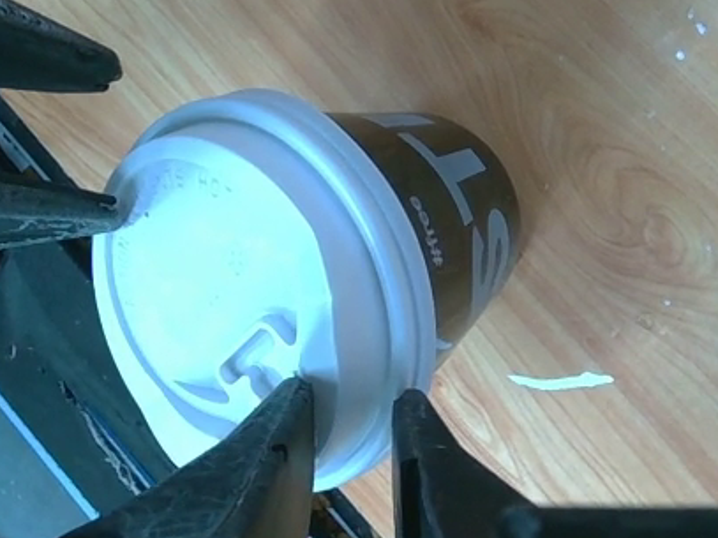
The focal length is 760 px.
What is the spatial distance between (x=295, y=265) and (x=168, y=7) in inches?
6.96

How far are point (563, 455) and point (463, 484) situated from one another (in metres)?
0.167

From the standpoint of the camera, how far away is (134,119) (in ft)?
1.006

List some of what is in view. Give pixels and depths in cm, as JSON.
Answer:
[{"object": "lid", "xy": [260, 276], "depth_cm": 14.8}]

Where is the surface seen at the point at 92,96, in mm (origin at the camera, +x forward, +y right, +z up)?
(315, -108, 70)

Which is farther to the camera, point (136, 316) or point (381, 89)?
point (381, 89)

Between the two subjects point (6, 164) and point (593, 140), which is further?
point (6, 164)

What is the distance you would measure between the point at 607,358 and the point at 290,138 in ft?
0.435

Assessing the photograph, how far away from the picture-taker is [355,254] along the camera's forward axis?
5.49 inches

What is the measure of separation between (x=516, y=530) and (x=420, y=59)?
21.3 centimetres

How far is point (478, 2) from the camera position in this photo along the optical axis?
21.8cm

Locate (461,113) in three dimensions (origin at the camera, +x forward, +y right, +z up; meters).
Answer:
(0.230, 0.031, 0.047)

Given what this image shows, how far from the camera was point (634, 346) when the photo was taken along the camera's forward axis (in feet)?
0.726

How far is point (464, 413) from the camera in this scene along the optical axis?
0.261m

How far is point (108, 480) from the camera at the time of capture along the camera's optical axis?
0.386m

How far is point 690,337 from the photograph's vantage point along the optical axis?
21.2cm

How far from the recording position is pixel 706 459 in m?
0.219

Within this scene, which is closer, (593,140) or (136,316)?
(136,316)
